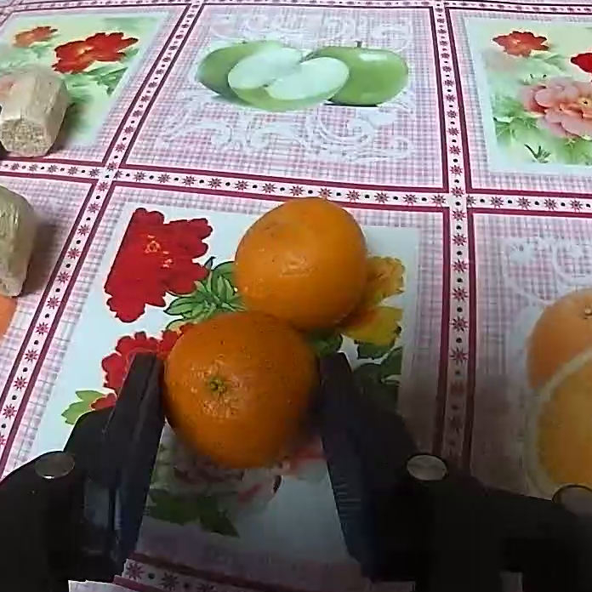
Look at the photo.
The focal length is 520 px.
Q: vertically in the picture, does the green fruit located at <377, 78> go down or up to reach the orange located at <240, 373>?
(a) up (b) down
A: b
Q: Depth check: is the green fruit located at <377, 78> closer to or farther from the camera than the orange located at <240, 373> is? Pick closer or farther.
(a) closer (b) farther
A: b
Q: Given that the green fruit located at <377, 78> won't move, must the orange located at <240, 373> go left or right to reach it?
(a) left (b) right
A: b
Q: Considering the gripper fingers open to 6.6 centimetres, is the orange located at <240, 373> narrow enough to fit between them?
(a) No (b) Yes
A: b
